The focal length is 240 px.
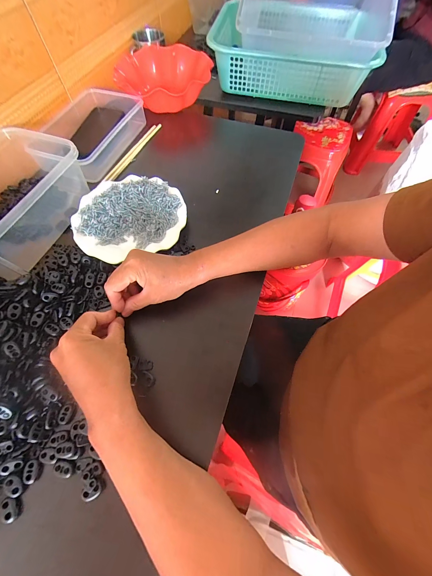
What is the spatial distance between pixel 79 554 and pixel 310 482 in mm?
237

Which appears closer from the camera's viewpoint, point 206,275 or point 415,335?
point 415,335

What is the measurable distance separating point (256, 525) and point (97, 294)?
52.9 centimetres

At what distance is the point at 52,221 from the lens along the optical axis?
1.391ft

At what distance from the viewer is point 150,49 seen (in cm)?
62.8

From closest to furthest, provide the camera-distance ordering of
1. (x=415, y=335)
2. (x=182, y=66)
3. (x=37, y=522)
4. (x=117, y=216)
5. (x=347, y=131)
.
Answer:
(x=415, y=335) < (x=37, y=522) < (x=117, y=216) < (x=182, y=66) < (x=347, y=131)

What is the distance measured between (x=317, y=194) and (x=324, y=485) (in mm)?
1301

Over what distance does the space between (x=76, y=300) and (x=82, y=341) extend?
120 millimetres

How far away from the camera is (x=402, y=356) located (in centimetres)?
21.8

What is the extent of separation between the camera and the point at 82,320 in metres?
0.28

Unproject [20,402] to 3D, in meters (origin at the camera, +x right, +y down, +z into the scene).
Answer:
(-0.224, 0.132, 0.277)

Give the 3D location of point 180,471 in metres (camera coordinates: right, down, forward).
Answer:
(-0.033, 0.174, 0.229)

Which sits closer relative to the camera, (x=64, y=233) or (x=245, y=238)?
(x=245, y=238)

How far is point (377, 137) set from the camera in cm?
146.5

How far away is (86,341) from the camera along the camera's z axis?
0.842 feet

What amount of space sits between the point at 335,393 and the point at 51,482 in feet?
1.11

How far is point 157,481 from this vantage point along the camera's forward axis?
0.21 metres

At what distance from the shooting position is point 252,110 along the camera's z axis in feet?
2.01

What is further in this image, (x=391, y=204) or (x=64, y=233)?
(x=64, y=233)

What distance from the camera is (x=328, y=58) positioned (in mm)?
496

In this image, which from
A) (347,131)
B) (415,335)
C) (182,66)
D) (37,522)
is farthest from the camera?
(347,131)

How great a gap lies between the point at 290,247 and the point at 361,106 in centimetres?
163.9

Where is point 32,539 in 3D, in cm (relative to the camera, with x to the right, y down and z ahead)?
(-18.1, 24.9, 23.9)
